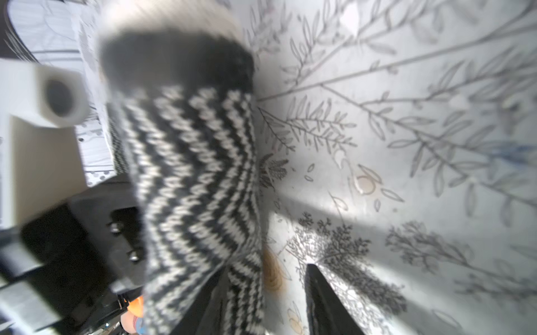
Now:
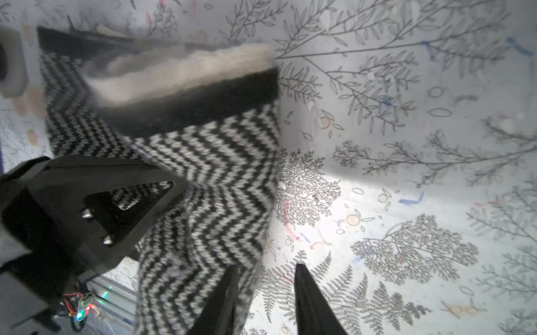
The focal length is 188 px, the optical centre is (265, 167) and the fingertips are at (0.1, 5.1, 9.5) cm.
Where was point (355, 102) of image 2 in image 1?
[424, 153]
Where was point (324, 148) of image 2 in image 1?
[370, 226]
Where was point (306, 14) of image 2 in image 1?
[319, 20]
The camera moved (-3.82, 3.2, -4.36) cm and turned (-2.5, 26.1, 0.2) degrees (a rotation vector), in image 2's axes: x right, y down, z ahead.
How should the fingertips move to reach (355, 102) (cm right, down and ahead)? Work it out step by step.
Same point in image 1: (424, 153)
Lens distortion: small
Corrected for the turn = (424, 153) rotated by (2.5, -26.1, -0.2) degrees = (313, 148)
Parallax in y = 148 − 102 = 46 px
Pixels from centre = 148 − 167 = -19 px
Depth = (focal length × move down − pixels from centre × move ahead) ÷ parallax = (188 × 3.2 − (-19) × (-4.36)) ÷ 46 = (601.6 − 82.84) ÷ 46 = 518.76 ÷ 46 = 11.3 cm
Right of the camera ≈ 5.4 cm
Down from the camera ≈ -3.7 cm
Offset = (right, down, depth) − fingertips = (5.4, -3.7, 11.3) − (0.1, 5.1, 9.5) = (5.3, -8.8, 1.8) cm
Between the fingers? no
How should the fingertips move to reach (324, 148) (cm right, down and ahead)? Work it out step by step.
Same point in image 1: (370, 226)
Lens distortion: small
Corrected for the turn = (370, 226) rotated by (2.5, -26.1, -0.2) degrees = (275, 210)
Parallax in y = 210 − 148 = 62 px
Pixels from centre = 210 − 167 = 43 px
Depth = (focal length × move down − pixels from centre × move ahead) ÷ parallax = (188 × 3.2 − 43 × (-4.36)) ÷ 62 = (601.6 − (-187.48)) ÷ 62 = 789.08 ÷ 62 = 12.7 cm
Right of the camera = (x − centre x) × depth ÷ focal length = (324 − 265) × 12.7 ÷ 188 = 4.0 cm
Down from the camera = (y − centre y) × depth ÷ focal length = (148 − 167) × 12.7 ÷ 188 = -1.3 cm
Offset = (right, down, depth) − fingertips = (4.0, -1.3, 12.7) − (0.1, 5.1, 9.5) = (3.9, -6.4, 3.2) cm
Between the fingers? no
